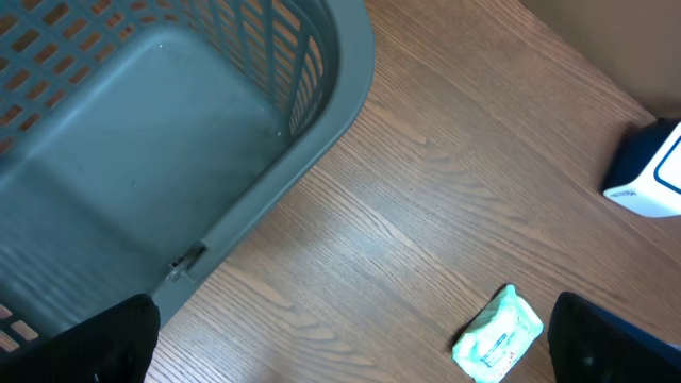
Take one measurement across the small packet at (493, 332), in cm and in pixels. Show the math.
Real span ≈ 7.4 cm
Endpoints: (476, 317), (520, 356)
Span in the image = sqrt((520 - 476)^2 + (356 - 317)^2) = 59 px
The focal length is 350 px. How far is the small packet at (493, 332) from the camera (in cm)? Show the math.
Distance from the camera = focal length * real span / span in the image = 350 * 7.4 / 59 = 43.9 cm
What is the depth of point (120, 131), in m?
0.43
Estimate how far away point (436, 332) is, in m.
0.47
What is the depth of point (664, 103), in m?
0.50
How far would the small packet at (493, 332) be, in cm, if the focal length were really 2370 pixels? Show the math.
Distance from the camera = focal length * real span / span in the image = 2370 * 7.4 / 59 = 297.3 cm
